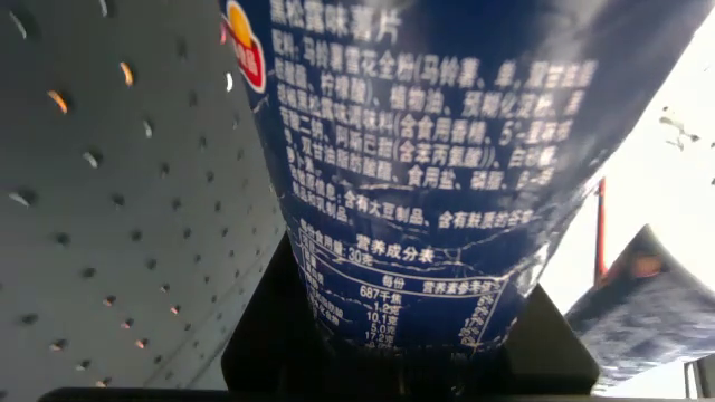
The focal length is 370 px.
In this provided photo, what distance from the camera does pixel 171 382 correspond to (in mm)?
251

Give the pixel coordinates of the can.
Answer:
[425,168]
